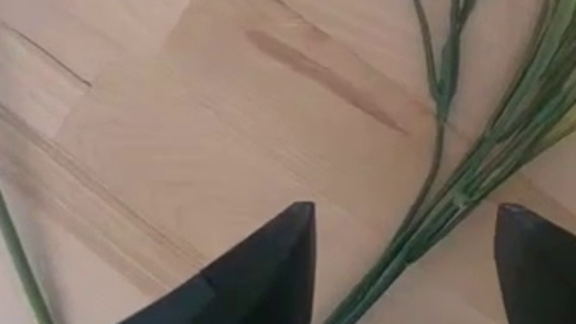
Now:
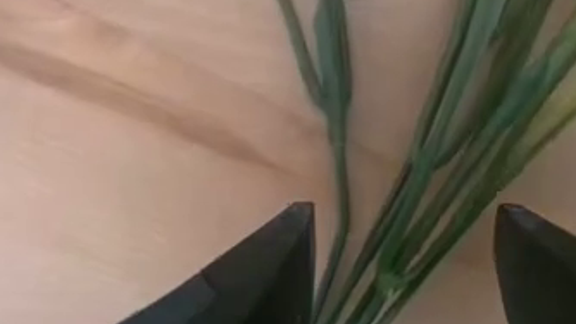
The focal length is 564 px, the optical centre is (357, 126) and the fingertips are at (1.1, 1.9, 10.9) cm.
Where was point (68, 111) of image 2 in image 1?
[286, 75]
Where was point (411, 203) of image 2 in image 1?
[480, 160]
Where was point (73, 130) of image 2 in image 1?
[286, 87]
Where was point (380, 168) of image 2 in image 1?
[462, 140]
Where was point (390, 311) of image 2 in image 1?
[459, 216]
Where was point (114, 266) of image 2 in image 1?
[296, 174]
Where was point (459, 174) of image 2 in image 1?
[509, 148]
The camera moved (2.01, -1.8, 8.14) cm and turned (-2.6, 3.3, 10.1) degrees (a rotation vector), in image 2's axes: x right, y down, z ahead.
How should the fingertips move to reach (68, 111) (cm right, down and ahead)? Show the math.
Match in image 1: (286, 75)
Lens distortion: small
Without the rotation = (286, 75) rotated by (2.6, -3.3, -10.1) degrees = (242, 65)
Shift in x = 242 - 68 = 174 px
Pixels from centre = 242 - 357 = -115 px
Depth = (focal length * move right - pixels from centre * move ahead) / shift = (564 * 2.01 - (-115) * 8.14) / 174 = (1133.64 - (-936.1)) / 174 = 2069.74 / 174 = 11.9 cm
Right of the camera = (x - centre x) * depth / focal length = (68 - 357) * 11.9 / 564 = -6.1 cm
Down from the camera = (y - centre y) * depth / focal length = (111 - 126) * 11.9 / 564 = -0.3 cm
Offset = (right, down, depth) - fingertips = (-6.1, -0.3, 11.9) - (1.1, 1.9, 10.9) = (-7.2, -2.2, 1.0) cm
Between the fingers? no
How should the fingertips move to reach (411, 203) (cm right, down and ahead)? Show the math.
Match in image 1: (480, 160)
Lens distortion: small
Without the rotation = (480, 160) rotated by (2.6, -3.3, -10.1) degrees = (448, 115)
Shift in y = 115 - 203 = -88 px
Pixels from centre = 115 - 126 = -11 px
Depth = (focal length * move down - pixels from centre * move ahead) / shift = (564 * (-1.8) - (-11) * 8.14) / (-88) = (-1015.2 - (-89.54)) / (-88) = -925.66 / (-88) = 10.5 cm
Right of the camera = (x - centre x) * depth / focal length = (411 - 357) * 10.5 / 564 = 1.0 cm
Down from the camera = (y - centre y) * depth / focal length = (203 - 126) * 10.5 / 564 = 1.4 cm
Offset = (right, down, depth) - fingertips = (1.0, 1.4, 10.5) - (1.1, 1.9, 10.9) = (-0.1, -0.5, -0.4) cm
Between the fingers? yes
